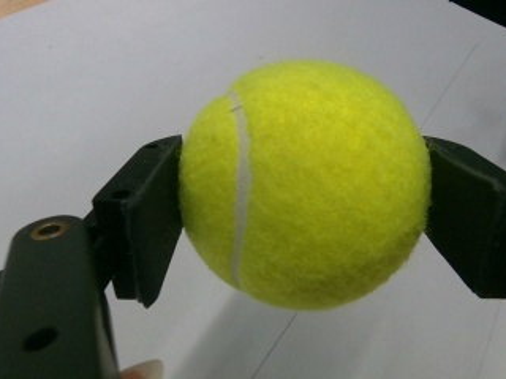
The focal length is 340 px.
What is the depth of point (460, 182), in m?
0.089
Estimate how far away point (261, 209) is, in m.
0.081
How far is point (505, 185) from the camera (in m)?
0.078
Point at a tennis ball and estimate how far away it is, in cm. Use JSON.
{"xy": [304, 158], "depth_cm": 7.7}
